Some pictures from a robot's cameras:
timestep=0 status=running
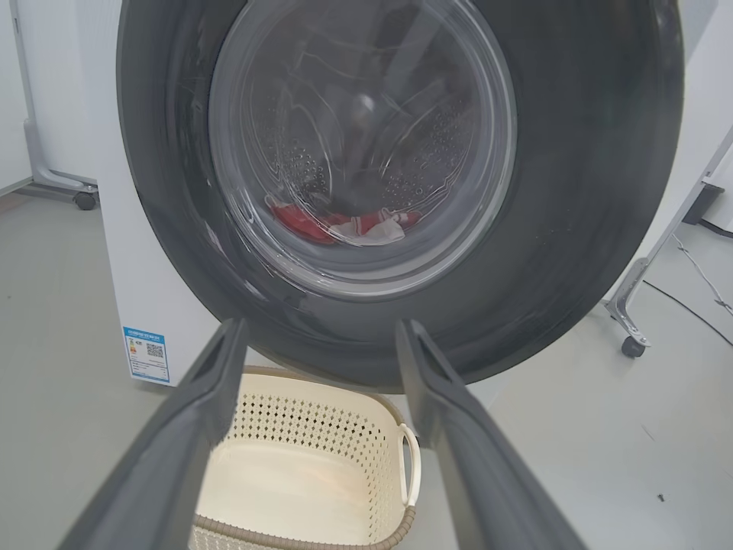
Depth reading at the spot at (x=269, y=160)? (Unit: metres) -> about 0.450 m
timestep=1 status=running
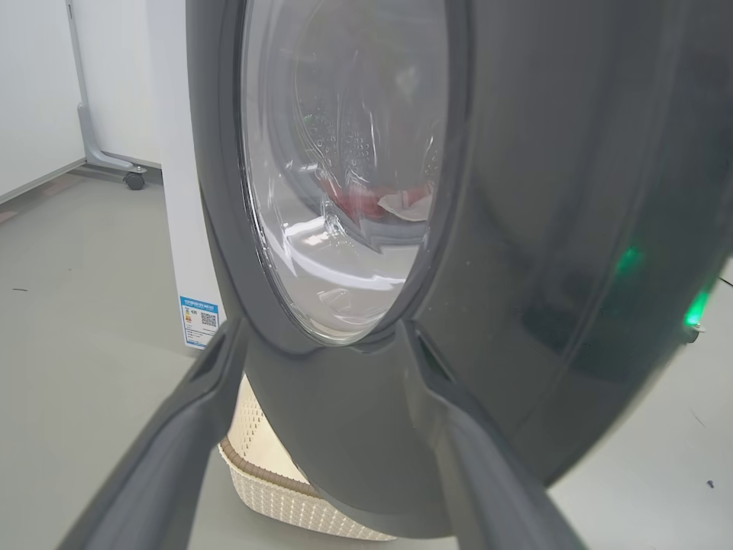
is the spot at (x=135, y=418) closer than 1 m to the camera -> yes
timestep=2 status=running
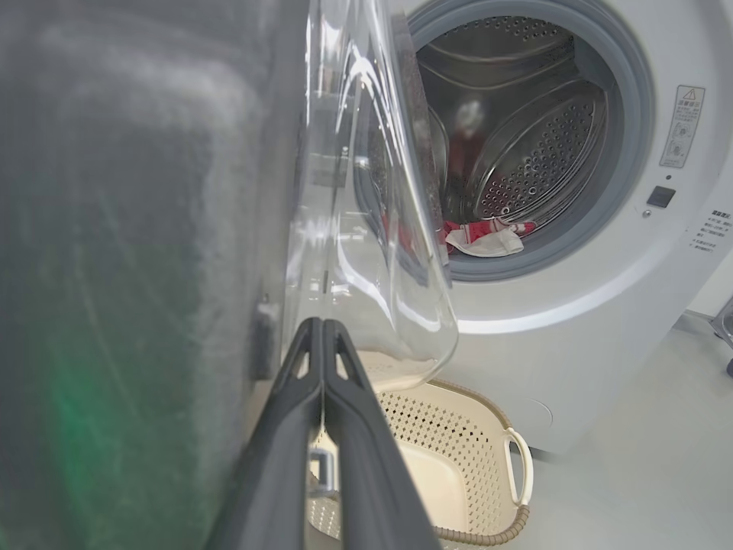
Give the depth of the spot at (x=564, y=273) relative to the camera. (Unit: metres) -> about 0.510 m
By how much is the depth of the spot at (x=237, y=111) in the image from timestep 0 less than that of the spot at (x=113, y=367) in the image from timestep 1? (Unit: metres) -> 0.193 m
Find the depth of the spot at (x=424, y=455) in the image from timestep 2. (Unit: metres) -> about 0.617 m
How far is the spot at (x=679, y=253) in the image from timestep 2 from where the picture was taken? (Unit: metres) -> about 0.455 m
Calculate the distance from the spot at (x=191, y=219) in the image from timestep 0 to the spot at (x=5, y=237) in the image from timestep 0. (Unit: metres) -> about 0.861 m
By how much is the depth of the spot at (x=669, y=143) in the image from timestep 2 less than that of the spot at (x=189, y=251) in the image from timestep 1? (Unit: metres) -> 0.096 m
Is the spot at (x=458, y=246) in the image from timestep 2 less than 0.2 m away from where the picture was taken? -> no
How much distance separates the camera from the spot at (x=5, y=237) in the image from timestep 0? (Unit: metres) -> about 0.867 m
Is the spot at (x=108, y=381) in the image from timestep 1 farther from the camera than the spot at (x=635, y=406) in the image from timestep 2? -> no
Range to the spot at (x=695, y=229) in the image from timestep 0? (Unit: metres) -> about 2.787 m
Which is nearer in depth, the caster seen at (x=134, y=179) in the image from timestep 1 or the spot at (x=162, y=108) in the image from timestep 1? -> the spot at (x=162, y=108) in the image from timestep 1
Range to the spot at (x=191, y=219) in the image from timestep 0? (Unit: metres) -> about 0.421 m
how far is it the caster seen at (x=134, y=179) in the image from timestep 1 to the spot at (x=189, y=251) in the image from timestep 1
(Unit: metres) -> about 0.836 m
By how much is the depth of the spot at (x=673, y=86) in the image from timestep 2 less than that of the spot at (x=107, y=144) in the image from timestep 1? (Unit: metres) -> 0.701 m
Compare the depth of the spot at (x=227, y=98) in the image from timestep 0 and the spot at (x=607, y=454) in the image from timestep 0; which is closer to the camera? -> the spot at (x=227, y=98) in the image from timestep 0
